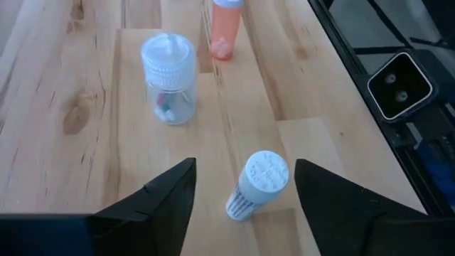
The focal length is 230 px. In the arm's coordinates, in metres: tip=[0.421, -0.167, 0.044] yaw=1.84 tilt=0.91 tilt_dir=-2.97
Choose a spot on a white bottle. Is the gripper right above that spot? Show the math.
White bottle: at (257, 186)
Spot straight below the gripper: (250, 170)
Gap right in the image ≈ -0.001 m
Gap up in the image ≈ -0.013 m
Image right, in the arm's axes = (cos(yaw), sin(yaw)) = (cos(1.84), sin(1.84)) = (-0.266, 0.964)
Image up, in the arm's axes = (-sin(yaw), cos(yaw)) = (-0.964, -0.266)
Move = gap right · image right + gap up · image up = -0.001 · (-0.266, 0.964) + (-0.013) · (-0.964, -0.266) = (0.013, 0.002) m
Target = tip + move = (0.421, -0.167) + (0.013, 0.002) = (0.434, -0.165) m
Distance to move = √(0.013² + 0.002²) = 0.013 m
Lined up (within 0.02 m)? 0.013 < 0.02, so yes
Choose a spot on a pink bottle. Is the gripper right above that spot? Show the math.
Pink bottle: at (224, 28)
Spot straight below the gripper: (250, 170)
Gap right in the image ≈ -0.013 m
Gap up in the image ≈ 0.131 m
Image right, in the arm's axes = (cos(yaw), sin(yaw)) = (cos(1.84), sin(1.84)) = (-0.266, 0.964)
Image up, in the arm's axes = (-sin(yaw), cos(yaw)) = (-0.964, -0.266)
Move = gap right · image right + gap up · image up = -0.013 · (-0.266, 0.964) + 0.131 · (-0.964, -0.266) = (-0.123, -0.047) m
Target = tip + move = (0.421, -0.167) + (-0.123, -0.047) = (0.298, -0.214) m
Distance to move = √((-0.123)² + (-0.047)²) = 0.132 m
Lined up (within 0.02 m)? 0.132 ≥ 0.02, so no
